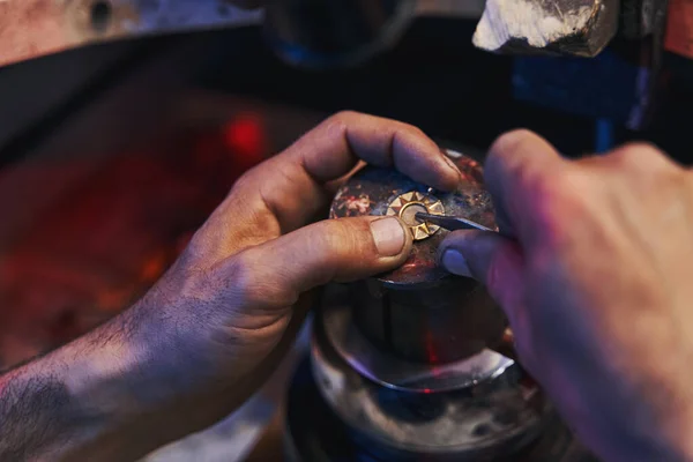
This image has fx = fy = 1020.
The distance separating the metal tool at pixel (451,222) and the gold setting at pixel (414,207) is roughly 23 millimetres.
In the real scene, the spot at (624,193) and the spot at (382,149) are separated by 150 millimetres, point to point.
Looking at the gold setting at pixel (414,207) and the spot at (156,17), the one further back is the spot at (156,17).
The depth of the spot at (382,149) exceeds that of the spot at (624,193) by 127 millimetres.
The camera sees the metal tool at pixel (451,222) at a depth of 419 millimetres.
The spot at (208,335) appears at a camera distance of 450 millimetres.
